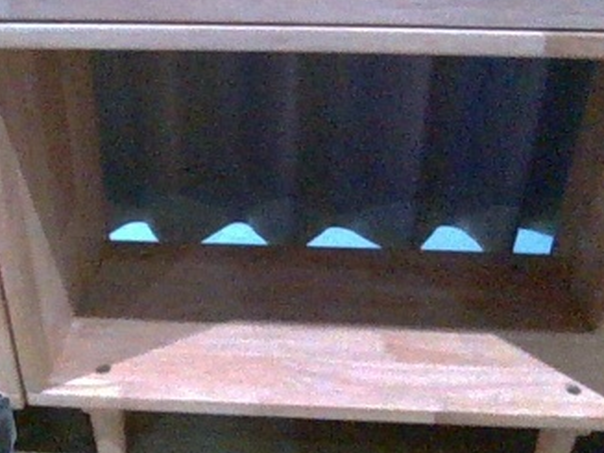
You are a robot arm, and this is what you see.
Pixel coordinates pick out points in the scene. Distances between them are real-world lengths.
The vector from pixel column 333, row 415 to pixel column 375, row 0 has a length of 40.0 cm.
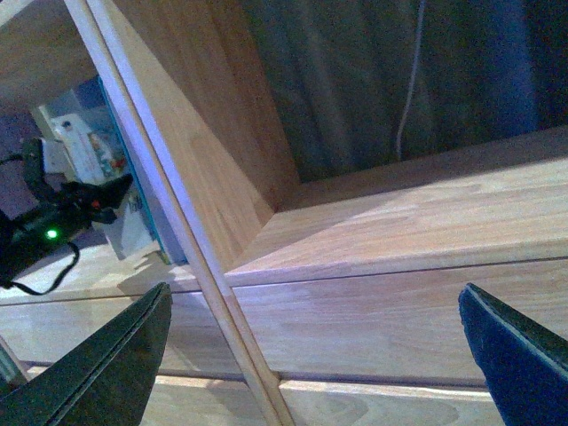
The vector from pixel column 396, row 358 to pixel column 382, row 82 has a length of 47.5 cm.
